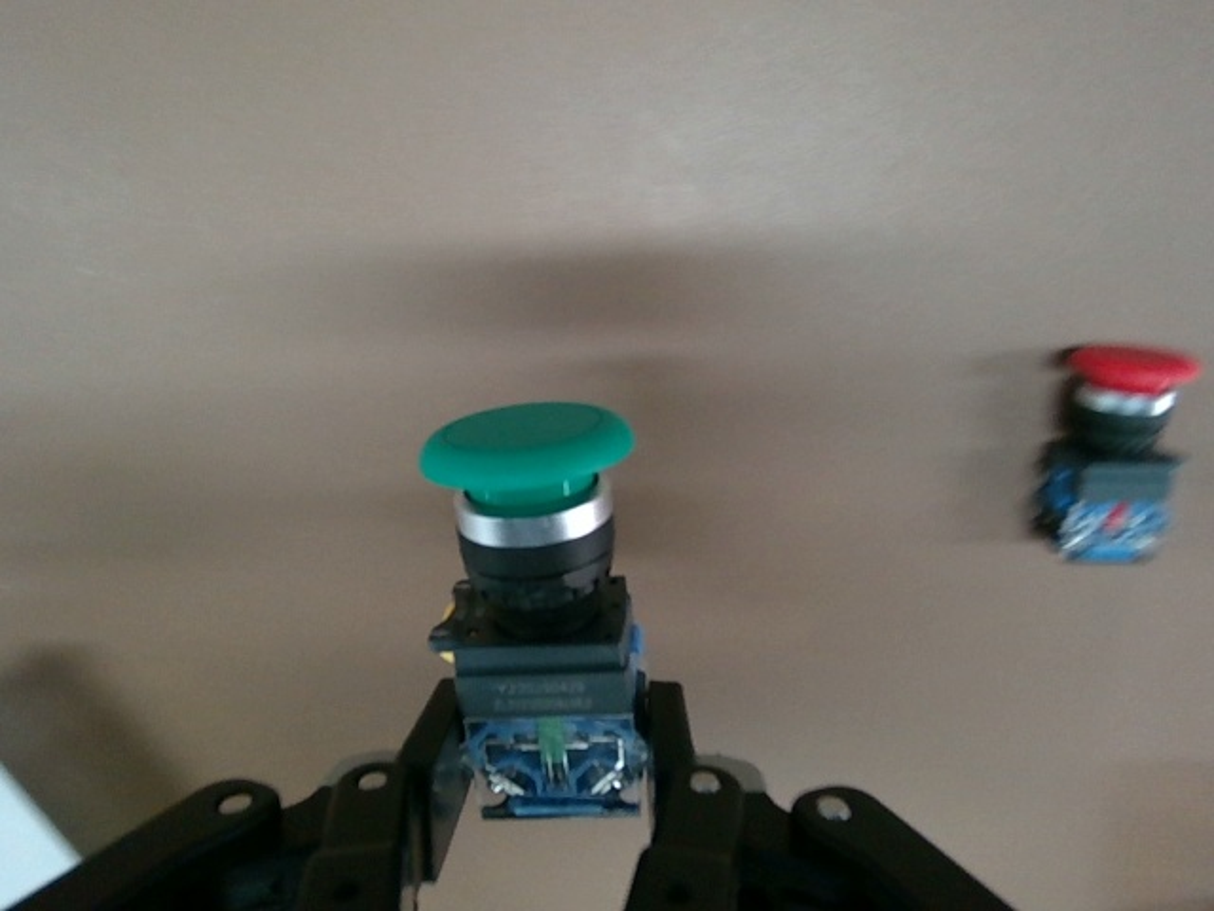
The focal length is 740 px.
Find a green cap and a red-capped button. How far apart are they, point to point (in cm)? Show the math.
Green cap: at (528, 454), depth ~ 12.5 cm
Red-capped button: at (1110, 448), depth ~ 26.5 cm
Difference across the image ~ 19.6 cm
Depth difference = 26.5 - 12.5 = 14.0 cm
Total distance = sqrt(difference across the image**2 + depth difference**2) = sqrt(19.6**2 + 14.0**2) = 24.1 cm
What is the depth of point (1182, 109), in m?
0.25
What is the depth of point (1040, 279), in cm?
27.0
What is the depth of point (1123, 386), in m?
0.25
